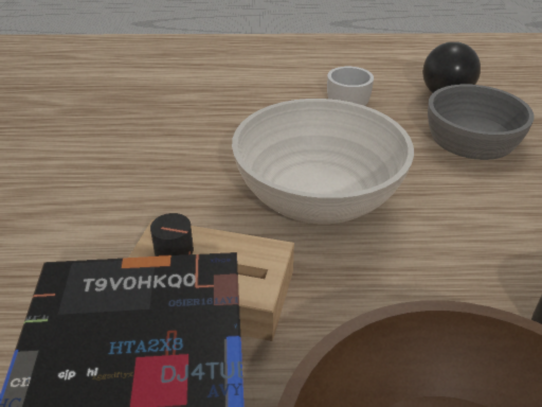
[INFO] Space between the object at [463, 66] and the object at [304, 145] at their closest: 9.2 centimetres
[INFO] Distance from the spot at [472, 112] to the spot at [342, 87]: 9.1 centimetres
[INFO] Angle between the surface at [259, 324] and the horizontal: 90 degrees
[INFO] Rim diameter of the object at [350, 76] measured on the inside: 2.8 centimetres
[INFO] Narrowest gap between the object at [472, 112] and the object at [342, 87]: 4.4 centimetres
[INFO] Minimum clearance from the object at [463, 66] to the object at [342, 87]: 3.7 centimetres
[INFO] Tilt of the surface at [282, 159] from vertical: 46 degrees
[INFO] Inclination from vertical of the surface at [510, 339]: 24 degrees
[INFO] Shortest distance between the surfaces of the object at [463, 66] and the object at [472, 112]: 0.5 centimetres
